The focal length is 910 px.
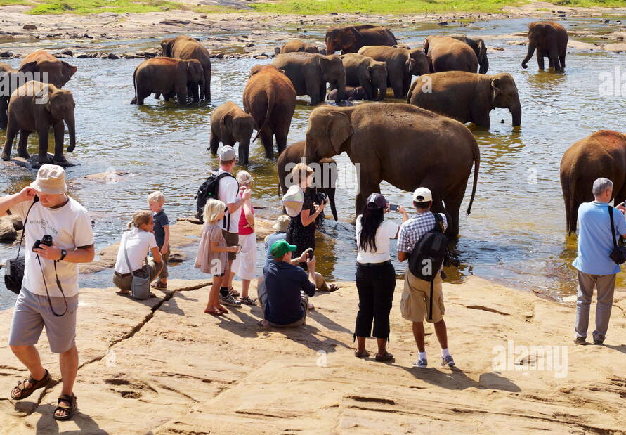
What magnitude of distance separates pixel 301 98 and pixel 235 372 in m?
20.5

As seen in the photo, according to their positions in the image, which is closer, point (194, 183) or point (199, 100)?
point (194, 183)

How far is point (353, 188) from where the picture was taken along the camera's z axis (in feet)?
55.6

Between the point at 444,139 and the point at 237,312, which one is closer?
the point at 237,312

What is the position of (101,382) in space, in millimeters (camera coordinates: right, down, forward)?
(-1719, 1342, 7410)

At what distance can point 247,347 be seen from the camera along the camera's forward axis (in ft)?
28.3

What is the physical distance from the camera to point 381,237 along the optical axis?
323 inches

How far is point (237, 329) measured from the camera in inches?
362

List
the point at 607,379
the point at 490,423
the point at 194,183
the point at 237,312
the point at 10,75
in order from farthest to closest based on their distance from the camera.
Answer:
the point at 10,75 > the point at 194,183 > the point at 237,312 > the point at 607,379 > the point at 490,423

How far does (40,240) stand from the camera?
651cm

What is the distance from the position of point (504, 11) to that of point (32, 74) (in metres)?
49.3

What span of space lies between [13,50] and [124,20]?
12.2 m

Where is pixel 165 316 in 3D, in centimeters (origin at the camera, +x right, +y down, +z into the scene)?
(-151, 101, 930)

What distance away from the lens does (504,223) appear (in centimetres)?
1454

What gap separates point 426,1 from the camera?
227 ft

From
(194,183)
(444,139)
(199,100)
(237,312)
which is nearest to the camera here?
(237,312)

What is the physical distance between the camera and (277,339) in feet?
29.2

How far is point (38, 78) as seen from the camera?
22.5m

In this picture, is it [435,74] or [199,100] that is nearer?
[435,74]

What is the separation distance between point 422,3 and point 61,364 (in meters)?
63.6

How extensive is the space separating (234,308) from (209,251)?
2.27 ft

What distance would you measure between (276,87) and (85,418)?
13090 mm

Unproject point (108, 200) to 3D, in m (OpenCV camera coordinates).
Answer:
(-3.54, -0.29, 15.73)
